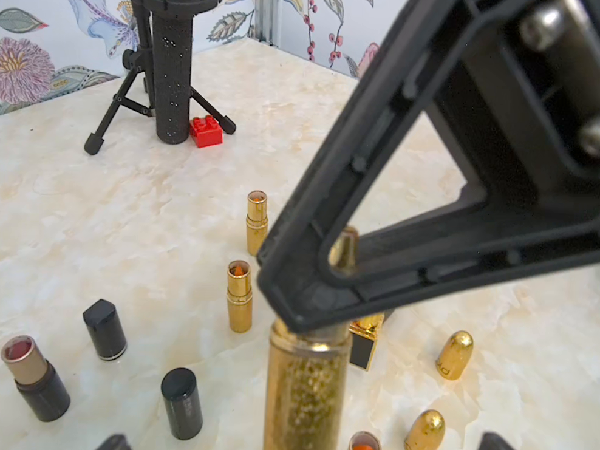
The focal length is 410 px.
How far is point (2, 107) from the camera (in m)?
0.552
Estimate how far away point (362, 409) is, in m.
0.283
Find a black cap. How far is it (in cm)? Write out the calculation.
Location: (102, 323)
Endpoints: (95, 303), (117, 357)
Apparent size = sqrt((117 - 95)^2 + (357 - 303)^2) = 58 px
Physical size ≈ 4.2 cm
Distance from the camera = focal length * physical size / apparent size = 410 * 4.2 / 58 = 29.7 cm
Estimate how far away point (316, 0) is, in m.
0.770
